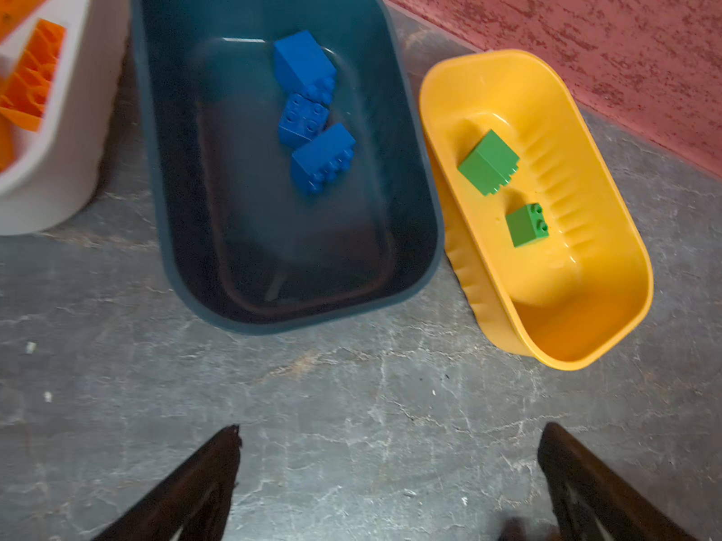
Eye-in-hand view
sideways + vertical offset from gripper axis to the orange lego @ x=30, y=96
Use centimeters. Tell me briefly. The gripper should go 21.5 cm left and 9.2 cm up.
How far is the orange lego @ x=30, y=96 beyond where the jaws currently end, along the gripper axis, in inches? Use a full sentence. The approach-axis offset between the TCP and the orange lego @ x=30, y=96 is 5.9 in.
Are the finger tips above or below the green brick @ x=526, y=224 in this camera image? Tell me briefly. The finger tips appear below the green brick @ x=526, y=224 in the camera image.
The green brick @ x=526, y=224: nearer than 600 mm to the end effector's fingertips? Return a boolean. True
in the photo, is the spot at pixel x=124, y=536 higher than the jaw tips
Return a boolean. False.
